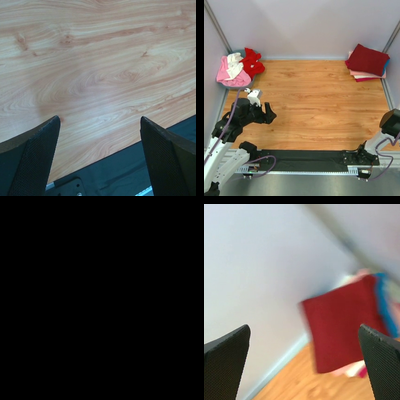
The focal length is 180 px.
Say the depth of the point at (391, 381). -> 3.6 in or so.
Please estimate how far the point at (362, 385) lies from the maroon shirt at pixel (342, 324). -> Close to 7.2 in.
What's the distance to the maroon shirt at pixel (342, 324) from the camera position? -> About 19.0 in from the camera.
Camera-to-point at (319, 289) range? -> 22.2 in from the camera.
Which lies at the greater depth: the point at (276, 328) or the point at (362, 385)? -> It's the point at (276, 328).
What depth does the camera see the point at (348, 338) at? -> Maybe 18.2 in.
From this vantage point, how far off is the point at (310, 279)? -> Maybe 20.6 in.
